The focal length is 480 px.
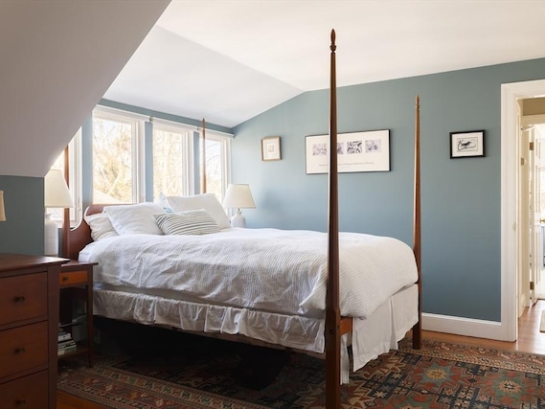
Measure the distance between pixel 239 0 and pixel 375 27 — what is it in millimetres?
1021

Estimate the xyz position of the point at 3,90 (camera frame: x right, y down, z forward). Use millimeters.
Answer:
(-1153, -488, 2021)

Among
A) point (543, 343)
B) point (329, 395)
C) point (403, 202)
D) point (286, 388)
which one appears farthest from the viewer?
point (403, 202)

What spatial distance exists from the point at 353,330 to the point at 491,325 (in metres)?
2.11

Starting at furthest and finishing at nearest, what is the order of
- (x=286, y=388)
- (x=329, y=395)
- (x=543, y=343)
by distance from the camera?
(x=543, y=343) → (x=286, y=388) → (x=329, y=395)

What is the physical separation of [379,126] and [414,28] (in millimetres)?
1348

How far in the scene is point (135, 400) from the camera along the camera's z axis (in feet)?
8.61

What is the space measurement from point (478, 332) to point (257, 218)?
2492 millimetres

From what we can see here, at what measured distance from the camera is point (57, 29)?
1939 millimetres

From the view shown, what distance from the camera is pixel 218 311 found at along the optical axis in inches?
109

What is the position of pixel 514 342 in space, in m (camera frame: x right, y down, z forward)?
(1.94, 1.10, 3.86)

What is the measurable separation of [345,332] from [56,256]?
2062mm

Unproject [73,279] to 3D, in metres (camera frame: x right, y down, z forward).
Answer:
(-1.28, 0.48, 3.03)

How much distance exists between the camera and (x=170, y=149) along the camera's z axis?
15.7ft

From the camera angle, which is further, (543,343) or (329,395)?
(543,343)

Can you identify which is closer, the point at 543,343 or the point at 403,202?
the point at 543,343

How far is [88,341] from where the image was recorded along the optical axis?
3143 mm

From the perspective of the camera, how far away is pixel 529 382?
9.50 feet

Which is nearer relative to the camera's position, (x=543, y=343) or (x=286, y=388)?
(x=286, y=388)

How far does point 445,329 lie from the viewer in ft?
13.7

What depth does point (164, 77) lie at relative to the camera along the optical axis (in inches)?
157

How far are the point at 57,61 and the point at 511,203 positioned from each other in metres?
3.53

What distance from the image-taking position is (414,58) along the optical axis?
3.97 m
